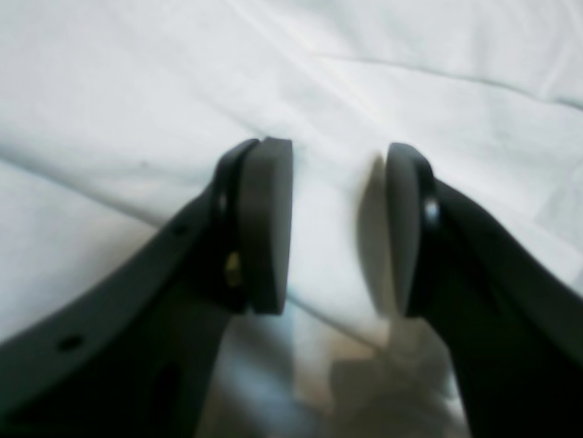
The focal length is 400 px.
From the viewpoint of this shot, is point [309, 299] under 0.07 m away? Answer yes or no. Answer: no
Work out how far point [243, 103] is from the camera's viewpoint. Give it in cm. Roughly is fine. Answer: about 12 cm
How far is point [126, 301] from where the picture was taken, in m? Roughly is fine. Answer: about 0.07 m
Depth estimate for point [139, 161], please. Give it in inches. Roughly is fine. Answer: about 5 in
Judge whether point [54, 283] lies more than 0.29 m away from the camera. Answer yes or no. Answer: no
